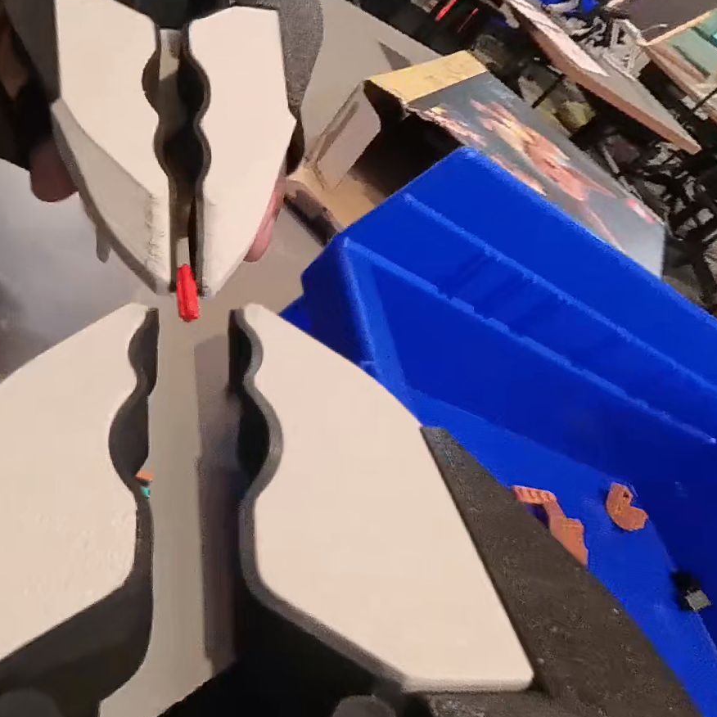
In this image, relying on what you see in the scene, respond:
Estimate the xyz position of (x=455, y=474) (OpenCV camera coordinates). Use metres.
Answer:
(0.011, 0.015, 0.093)

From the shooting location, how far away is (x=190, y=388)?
0.305 meters

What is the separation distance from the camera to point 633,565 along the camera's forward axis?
390mm

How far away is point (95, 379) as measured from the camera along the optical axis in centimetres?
9.6

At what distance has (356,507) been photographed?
0.277ft

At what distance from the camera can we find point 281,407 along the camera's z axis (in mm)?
99

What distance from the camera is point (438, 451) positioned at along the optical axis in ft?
0.320

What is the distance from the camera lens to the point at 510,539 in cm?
8.5

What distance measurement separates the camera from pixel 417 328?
30.2 cm

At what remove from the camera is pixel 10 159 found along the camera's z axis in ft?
0.844
